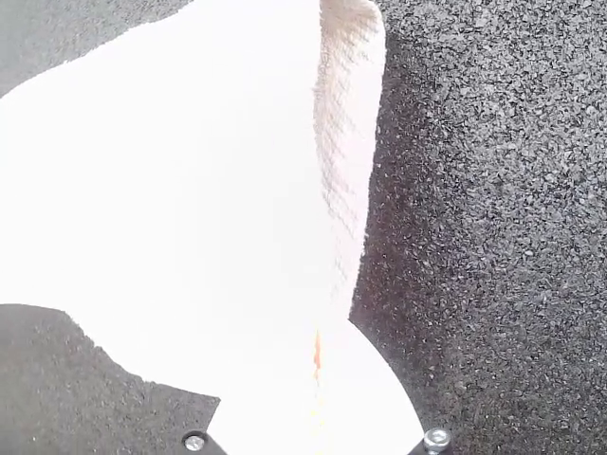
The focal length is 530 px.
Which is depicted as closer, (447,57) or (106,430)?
(447,57)

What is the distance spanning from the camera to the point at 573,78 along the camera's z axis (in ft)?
0.377

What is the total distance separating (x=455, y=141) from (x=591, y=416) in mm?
83

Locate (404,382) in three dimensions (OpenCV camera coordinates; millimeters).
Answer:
(26, 40, 138)

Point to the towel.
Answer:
[190, 190]

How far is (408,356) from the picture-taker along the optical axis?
0.138 m

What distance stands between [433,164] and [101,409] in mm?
185

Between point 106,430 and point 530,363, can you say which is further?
point 106,430

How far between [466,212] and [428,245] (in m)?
0.014

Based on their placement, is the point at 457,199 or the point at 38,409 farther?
the point at 38,409

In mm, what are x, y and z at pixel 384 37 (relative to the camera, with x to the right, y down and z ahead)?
(22, -60, 147)

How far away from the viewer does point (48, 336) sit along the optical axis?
25.0 cm

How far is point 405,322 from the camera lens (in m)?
0.139

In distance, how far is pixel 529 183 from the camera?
12.2 cm

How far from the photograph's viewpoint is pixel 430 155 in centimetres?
13.8

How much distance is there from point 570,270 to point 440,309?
37 millimetres

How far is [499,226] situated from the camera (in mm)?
126

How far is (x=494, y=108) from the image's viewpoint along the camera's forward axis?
0.128 meters
